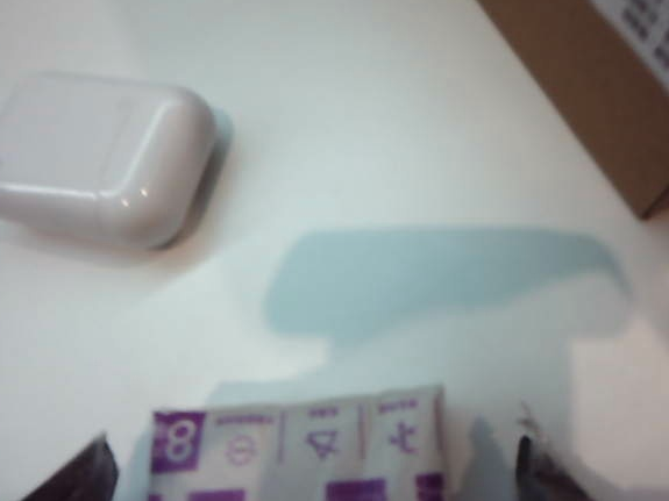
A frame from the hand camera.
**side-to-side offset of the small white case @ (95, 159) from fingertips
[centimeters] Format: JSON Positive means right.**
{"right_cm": -5.2}

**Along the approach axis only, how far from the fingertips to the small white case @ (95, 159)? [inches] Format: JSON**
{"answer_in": 2.0}

